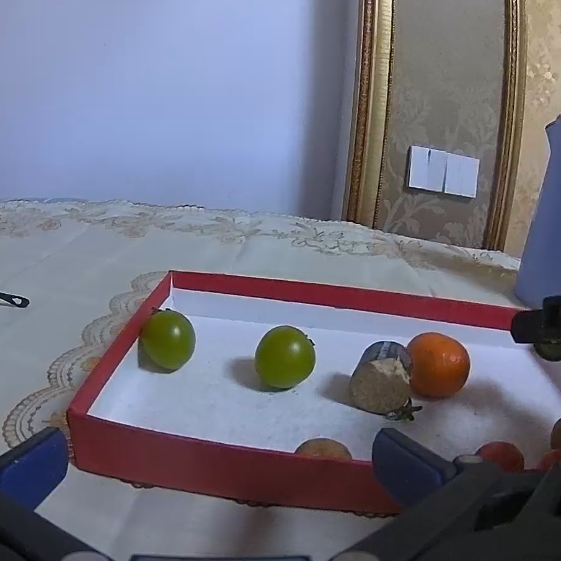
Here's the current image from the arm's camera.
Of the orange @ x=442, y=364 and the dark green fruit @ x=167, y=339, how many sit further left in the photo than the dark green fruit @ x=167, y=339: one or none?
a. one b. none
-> b
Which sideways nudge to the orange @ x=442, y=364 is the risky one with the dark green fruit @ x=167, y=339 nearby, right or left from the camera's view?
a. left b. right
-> a
